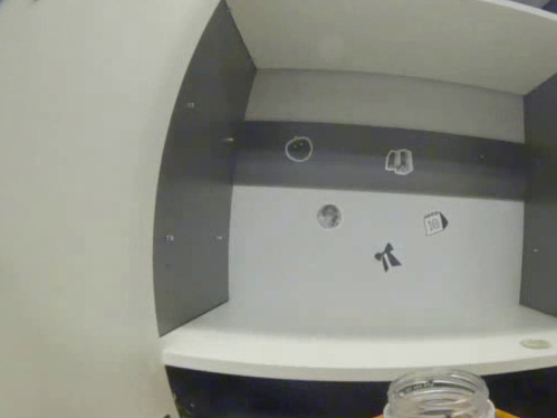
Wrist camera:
how far is it the cabinet at pixel (386, 351) to pixel (457, 331)
In cm, please.
Answer:
~12.3 centimeters
If I'm looking through this camera, how far away is the cabinet at pixel (386, 351) in cm?
Answer:
The camera is 32.0 centimeters from the cabinet at pixel (386, 351).
Tell which is farther away: pixel (503, 324) or pixel (442, 149).
Answer:
Pixel (442, 149) is farther.
